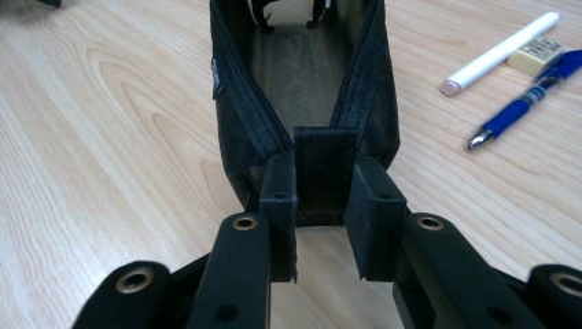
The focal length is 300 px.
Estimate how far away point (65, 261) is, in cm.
15.0
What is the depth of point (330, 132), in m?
0.09
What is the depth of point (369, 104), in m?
0.10
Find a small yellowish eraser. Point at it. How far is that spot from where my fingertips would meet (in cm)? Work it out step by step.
Where the fingertips would meet: pixel (314, 181), depth: about 11.2 cm
Small yellowish eraser: pixel (531, 58), depth: about 21.3 cm
Ahead = object depth - fingertip depth = 21.3 - 11.2 = 10.1 cm
Right of the fingertips: about 16.5 cm
Down from the fingertips: about -8.3 cm
Distance = sqrt(ahead^2 + right^2 + down^2) = sqrt(10.1^2 + 16.5^2 + (-8.3)^2) = 21.1 cm
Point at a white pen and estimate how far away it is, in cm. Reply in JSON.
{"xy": [487, 61], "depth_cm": 21.5}
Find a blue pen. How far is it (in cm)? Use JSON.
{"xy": [566, 61], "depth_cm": 21.5}
